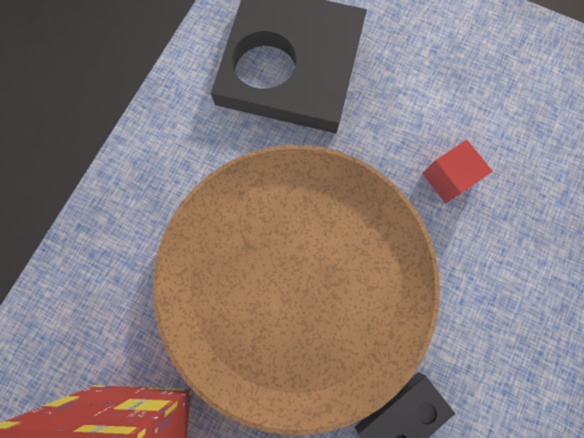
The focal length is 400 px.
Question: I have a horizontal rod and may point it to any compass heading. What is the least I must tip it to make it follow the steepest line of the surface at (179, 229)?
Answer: Approx. 40 deg

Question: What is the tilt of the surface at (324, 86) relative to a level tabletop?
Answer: Approx. 0 deg

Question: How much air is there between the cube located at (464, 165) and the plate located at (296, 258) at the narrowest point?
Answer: Approx. 3.0 cm

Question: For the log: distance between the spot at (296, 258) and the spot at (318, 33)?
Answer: Approx. 18.7 cm

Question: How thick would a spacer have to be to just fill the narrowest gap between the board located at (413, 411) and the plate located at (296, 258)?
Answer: Approx. 0.6 cm

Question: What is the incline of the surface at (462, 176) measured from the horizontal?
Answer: Approx. 0 deg

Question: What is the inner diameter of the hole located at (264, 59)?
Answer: Approx. 5.3 cm

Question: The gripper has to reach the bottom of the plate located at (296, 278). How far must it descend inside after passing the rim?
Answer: Approx. 1.5 cm

